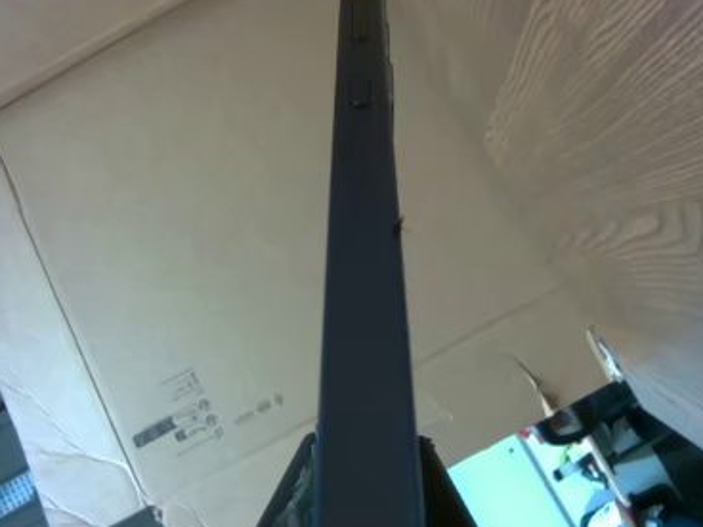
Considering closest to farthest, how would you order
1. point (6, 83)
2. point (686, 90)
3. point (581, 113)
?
point (686, 90) → point (581, 113) → point (6, 83)

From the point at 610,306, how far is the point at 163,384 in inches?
23.20

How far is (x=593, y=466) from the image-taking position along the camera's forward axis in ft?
11.321

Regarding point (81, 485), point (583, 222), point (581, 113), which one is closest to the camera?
point (81, 485)

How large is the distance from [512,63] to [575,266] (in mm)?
298

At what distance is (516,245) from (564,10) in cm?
53.5

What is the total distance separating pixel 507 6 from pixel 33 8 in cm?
57.2

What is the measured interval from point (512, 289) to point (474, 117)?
0.815ft

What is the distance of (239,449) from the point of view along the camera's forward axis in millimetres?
859

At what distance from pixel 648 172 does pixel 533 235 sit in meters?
0.495

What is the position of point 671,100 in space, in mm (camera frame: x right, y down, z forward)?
(161, -82, 298)

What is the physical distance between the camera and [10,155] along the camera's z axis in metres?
0.904

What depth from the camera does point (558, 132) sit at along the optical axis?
1.627 ft

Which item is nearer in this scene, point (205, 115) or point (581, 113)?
point (581, 113)

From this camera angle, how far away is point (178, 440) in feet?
2.835

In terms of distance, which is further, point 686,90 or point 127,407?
point 127,407

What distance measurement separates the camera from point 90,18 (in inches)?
31.48

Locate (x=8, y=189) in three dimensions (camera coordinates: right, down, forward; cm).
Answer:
(-48.6, -10.6, 90.2)

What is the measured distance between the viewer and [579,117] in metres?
0.433

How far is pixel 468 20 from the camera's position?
563mm

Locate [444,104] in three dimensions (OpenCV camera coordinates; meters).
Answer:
(0.137, -0.234, 0.892)

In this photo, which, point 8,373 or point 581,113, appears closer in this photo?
point 581,113

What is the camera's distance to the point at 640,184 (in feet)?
1.292
